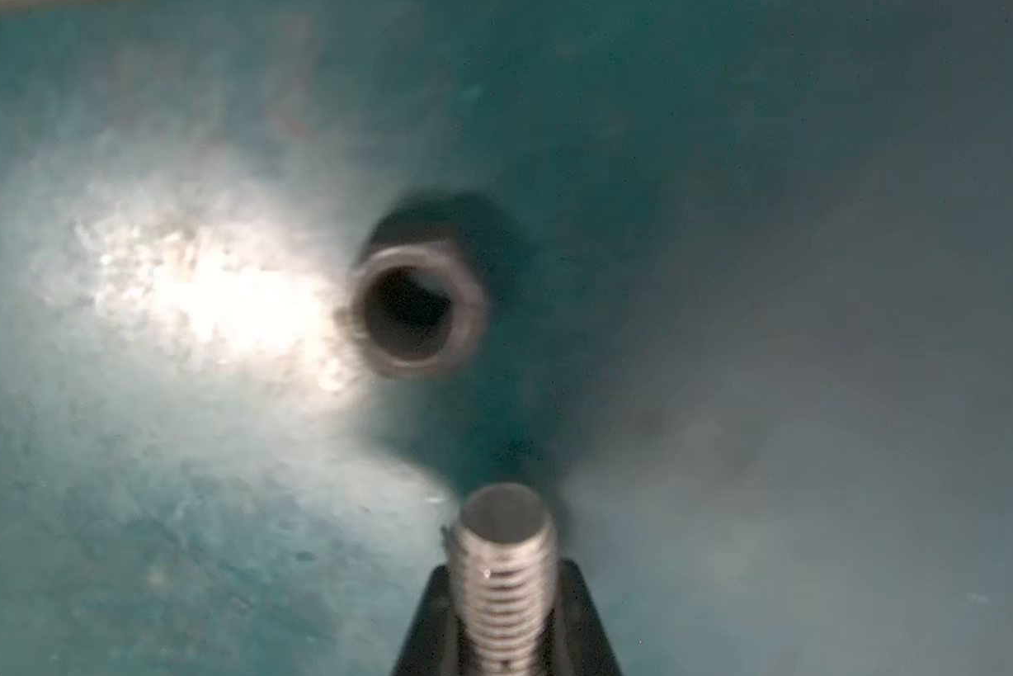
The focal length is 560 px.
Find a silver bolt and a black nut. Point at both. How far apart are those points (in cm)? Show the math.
Silver bolt: pixel (501, 537), depth ≈ 7.4 cm
Black nut: pixel (419, 293), depth ≈ 9.3 cm
Difference across the image ≈ 3.3 cm
Depth difference = 9.3 − 7.4 = 1.9 cm
Distance = √(difference across the image² + depth difference²) = √(3.3² + 1.9²) = 3.8 cm
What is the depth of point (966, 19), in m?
0.084
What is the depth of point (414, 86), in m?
0.084
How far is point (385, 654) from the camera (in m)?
0.122
